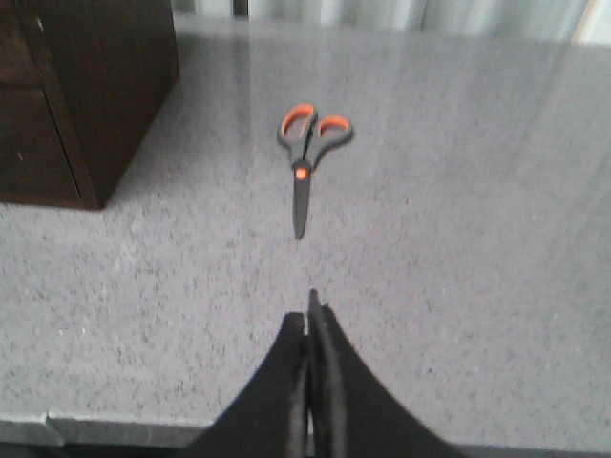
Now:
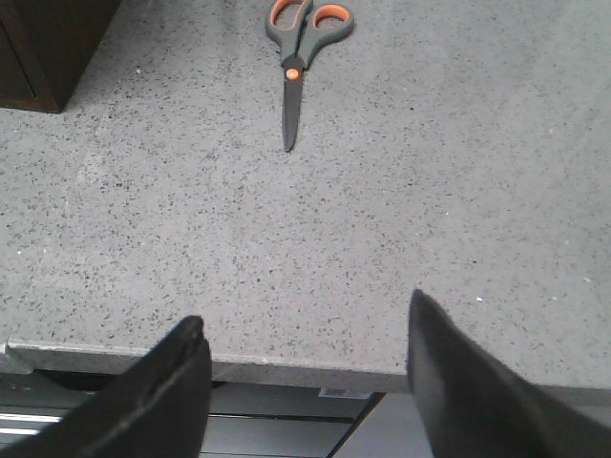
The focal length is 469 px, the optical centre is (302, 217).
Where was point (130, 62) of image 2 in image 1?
[162, 168]
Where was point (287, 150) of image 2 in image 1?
[297, 238]
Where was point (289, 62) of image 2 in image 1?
[298, 164]
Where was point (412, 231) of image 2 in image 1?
[413, 307]
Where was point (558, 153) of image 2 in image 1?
[541, 236]
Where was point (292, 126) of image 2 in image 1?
[301, 218]
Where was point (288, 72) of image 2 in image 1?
[297, 172]
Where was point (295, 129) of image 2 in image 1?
[304, 220]
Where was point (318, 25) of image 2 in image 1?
[322, 133]
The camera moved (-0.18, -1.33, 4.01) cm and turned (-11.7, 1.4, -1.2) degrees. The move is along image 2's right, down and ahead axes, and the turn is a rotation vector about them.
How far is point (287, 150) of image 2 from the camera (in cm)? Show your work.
Match in image 1: (297, 238)
Lens distortion: small
With the camera's turn undone = (297, 238) rotated by (11.7, -1.4, 1.2) degrees = (286, 141)
Disparity in y = 141 - 150 = -9 px, too small to triangulate
Estimated depth ≈ 34.3 cm
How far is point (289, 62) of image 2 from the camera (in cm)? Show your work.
Match in image 1: (298, 164)
Lens distortion: small
With the camera's turn undone = (298, 164) rotated by (11.7, -1.4, 1.2) degrees = (288, 63)
Disparity in x = 288 - 289 = -1 px, too small to triangulate
Estimated depth ≈ 39.5 cm
